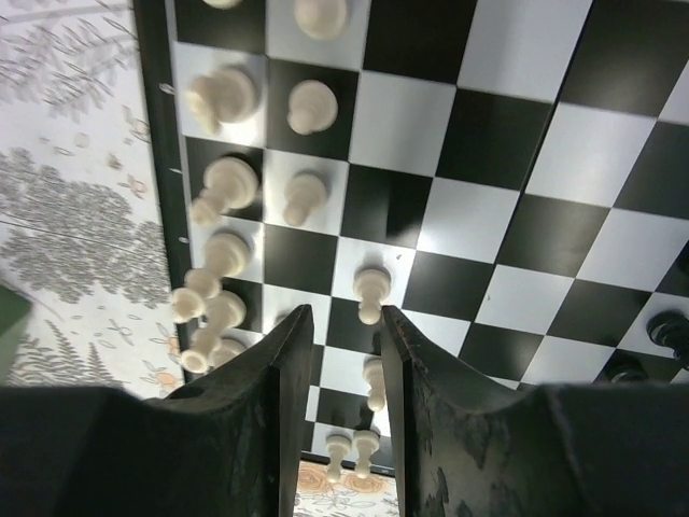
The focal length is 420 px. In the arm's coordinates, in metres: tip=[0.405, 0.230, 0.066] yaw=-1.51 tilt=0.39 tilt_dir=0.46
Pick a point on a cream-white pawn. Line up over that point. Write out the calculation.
Cream-white pawn: at (371, 282)
Going straight down, the gripper lands at: (357, 268)
Error right in the picture ≈ 0.007 m
Error up in the picture ≈ -0.004 m
Picture right, in the arm's axes = (cos(yaw), sin(yaw)) = (cos(-1.51), sin(-1.51)) = (0.061, -0.998)
Picture up, in the arm's axes = (-sin(yaw), cos(yaw)) = (0.998, 0.061)
Move = error right × picture right + error up × picture up = 0.007 × (0.061, -0.998) + (-0.004) × (0.998, 0.061) = (-0.004, -0.007) m
Target = tip + move = (0.405, 0.230) + (-0.004, -0.007) = (0.401, 0.223) m
Distance to move = √((-0.004)² + (-0.007)²) = 0.008 m
Already lined up (within 0.02 m)? 0.008 < 0.02, so yes
